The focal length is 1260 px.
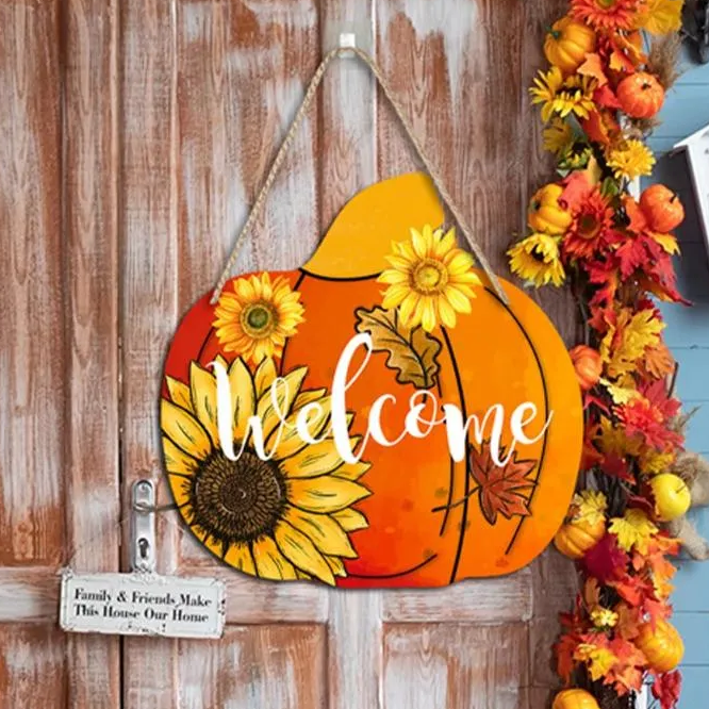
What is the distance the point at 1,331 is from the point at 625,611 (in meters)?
1.28

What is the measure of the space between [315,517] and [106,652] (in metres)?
0.48

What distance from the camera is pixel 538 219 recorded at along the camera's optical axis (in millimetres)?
2290

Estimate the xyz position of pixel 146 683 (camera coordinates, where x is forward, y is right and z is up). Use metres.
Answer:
(2.40, -0.40, -0.63)

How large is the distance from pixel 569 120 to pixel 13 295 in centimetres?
111

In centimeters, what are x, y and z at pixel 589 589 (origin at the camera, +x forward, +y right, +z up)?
(227, 43, -43)

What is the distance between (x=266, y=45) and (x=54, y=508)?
3.20ft

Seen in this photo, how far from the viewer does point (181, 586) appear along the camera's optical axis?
2.37m

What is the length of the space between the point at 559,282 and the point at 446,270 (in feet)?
0.70

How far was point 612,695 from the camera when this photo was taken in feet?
7.44

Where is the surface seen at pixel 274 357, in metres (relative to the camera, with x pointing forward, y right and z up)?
(2.40, -0.15, -0.01)

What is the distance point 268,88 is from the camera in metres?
2.42

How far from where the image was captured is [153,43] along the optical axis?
2.43 meters

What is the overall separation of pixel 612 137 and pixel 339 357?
2.12 ft

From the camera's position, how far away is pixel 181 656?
2.41 meters

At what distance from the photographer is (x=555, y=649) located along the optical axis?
234 centimetres

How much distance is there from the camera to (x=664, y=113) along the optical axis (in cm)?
247

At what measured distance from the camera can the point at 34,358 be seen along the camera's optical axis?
96.3 inches
